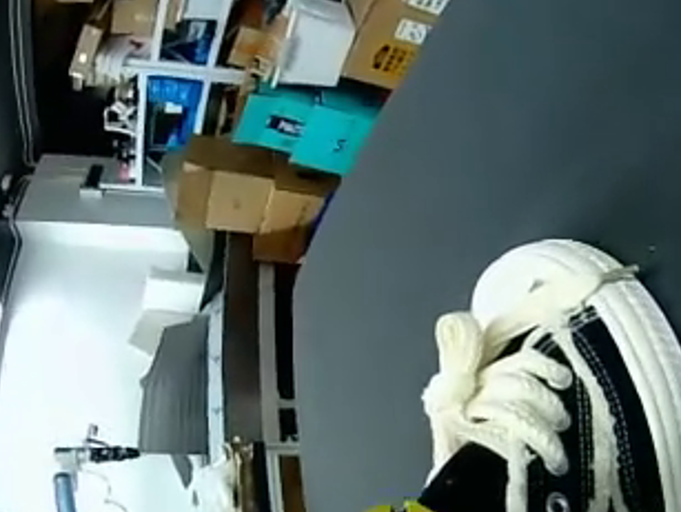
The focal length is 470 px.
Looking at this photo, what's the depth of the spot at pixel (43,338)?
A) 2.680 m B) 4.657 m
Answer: A)
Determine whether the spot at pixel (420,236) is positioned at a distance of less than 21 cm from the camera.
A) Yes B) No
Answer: B)
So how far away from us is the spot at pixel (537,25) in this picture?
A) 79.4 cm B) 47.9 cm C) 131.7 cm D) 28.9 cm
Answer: D)
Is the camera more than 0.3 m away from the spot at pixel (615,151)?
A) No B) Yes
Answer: A)
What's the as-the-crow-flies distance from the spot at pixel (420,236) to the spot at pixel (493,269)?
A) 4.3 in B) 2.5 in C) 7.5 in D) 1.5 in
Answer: C)
